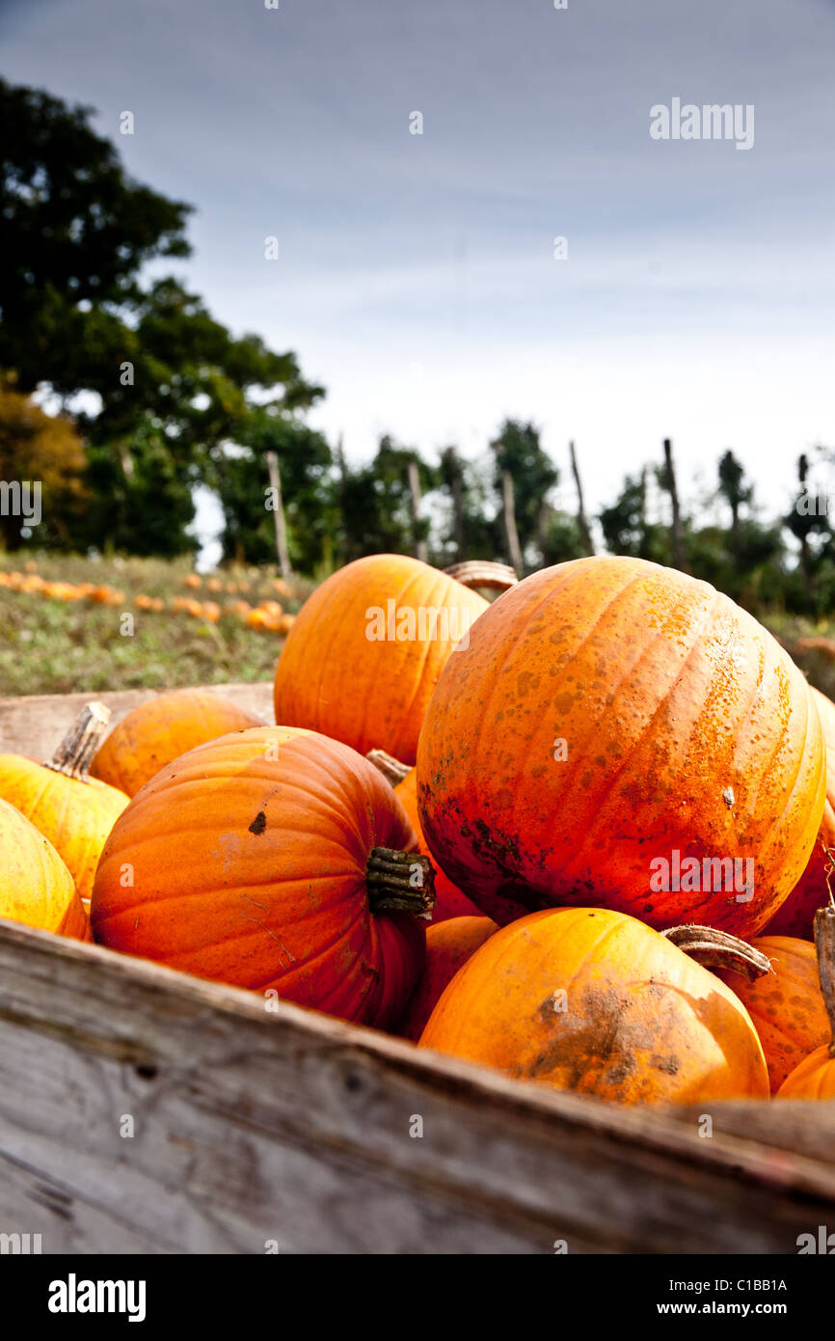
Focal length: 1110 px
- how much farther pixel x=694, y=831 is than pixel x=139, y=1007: 24.2 cm
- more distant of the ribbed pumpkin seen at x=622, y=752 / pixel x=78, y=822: pixel x=78, y=822
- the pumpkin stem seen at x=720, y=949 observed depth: 76.3 cm
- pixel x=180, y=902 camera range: 82.3 cm
